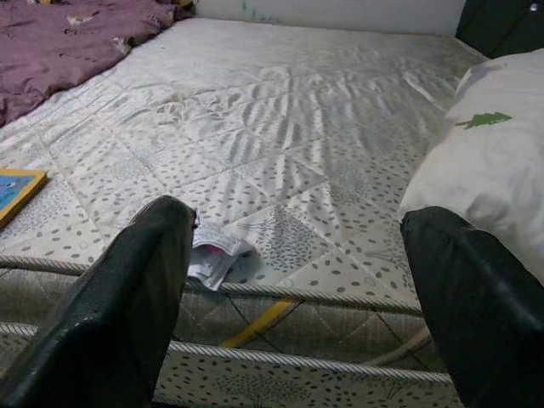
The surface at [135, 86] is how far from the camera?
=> 74.9 cm
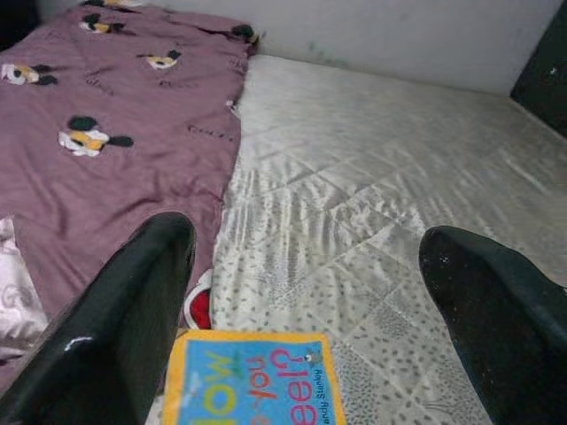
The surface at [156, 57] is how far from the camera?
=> 101.1 cm
